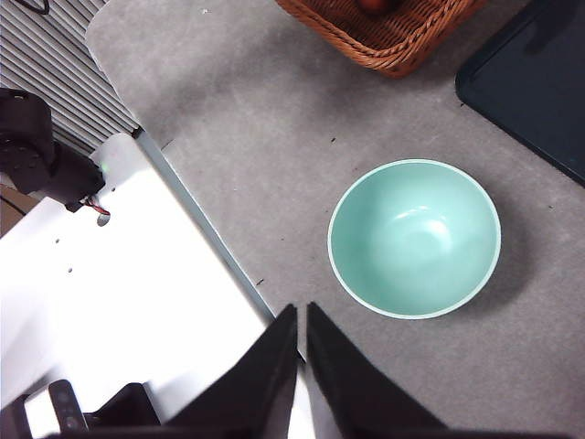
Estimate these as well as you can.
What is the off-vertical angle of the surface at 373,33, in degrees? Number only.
89
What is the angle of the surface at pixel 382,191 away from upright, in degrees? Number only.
26
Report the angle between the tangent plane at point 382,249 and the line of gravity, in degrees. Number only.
70
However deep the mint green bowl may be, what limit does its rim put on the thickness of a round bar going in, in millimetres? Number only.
112
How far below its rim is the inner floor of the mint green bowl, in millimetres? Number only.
57
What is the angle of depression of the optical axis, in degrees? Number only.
59
